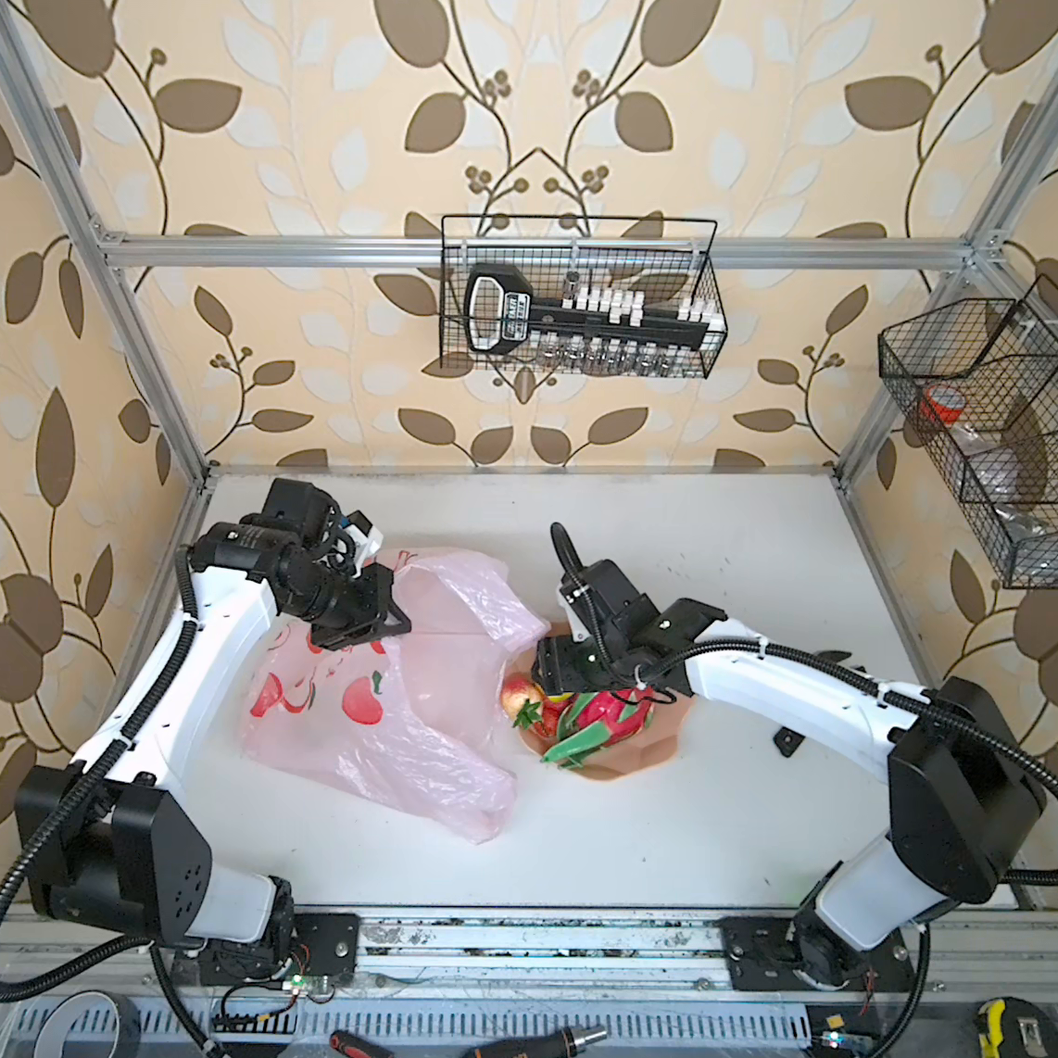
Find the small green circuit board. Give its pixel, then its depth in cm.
(833, 1028), 72.0 cm
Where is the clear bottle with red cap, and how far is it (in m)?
(1003, 472), 0.802 m
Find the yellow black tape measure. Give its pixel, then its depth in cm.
(1017, 1036), 68.1 cm
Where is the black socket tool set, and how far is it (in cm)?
(585, 325), 85.7 cm
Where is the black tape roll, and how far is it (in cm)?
(51, 1033), 67.7 cm
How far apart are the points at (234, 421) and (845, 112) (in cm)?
99.2
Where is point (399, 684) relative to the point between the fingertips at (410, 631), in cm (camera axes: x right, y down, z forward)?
-0.7, 5.0, -4.9
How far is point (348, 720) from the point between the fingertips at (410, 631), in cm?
11.9
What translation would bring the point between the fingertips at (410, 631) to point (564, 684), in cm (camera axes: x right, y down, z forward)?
17.5, 5.7, -1.9
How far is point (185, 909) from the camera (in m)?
0.455
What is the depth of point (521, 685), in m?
0.849
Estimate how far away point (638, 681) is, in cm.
62.2
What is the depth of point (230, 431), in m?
1.213
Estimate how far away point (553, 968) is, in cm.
74.5
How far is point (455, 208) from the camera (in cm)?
90.2
